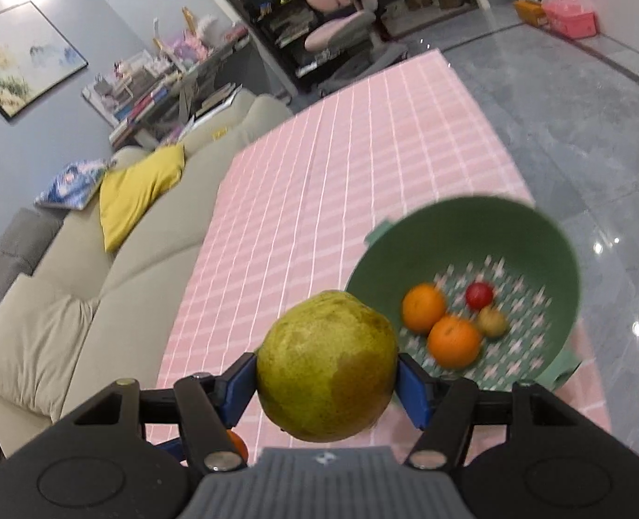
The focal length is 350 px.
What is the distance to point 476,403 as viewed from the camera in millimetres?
80

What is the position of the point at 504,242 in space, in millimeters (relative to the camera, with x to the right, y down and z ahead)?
(174, -18, 297)

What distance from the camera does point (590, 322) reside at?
55.6 centimetres

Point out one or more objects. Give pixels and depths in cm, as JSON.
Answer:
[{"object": "small tan fruit", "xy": [492, 321], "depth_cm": 26.9}, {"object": "small red fruit", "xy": [479, 296], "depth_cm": 29.1}, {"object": "yellow-green pear", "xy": [326, 369], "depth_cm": 11.2}, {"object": "beige sofa", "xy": [75, 299], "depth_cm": 96.5}, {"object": "colander", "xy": [466, 224], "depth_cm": 31.2}]

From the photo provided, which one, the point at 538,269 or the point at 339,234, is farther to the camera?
the point at 339,234

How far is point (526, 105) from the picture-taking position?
1062 millimetres

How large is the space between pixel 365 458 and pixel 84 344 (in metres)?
1.09

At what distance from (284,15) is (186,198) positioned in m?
1.99

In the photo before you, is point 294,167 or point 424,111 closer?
point 424,111

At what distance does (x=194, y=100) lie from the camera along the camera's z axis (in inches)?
69.62

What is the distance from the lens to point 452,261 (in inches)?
13.37

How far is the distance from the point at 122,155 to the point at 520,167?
1.73 m

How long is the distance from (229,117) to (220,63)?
3.044 feet

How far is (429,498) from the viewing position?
0.04 m

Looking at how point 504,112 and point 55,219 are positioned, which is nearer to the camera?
point 504,112

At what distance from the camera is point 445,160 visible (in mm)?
470

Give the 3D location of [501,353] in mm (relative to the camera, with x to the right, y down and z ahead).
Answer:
(159, 80, 268)

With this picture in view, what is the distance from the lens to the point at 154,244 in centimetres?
97.0
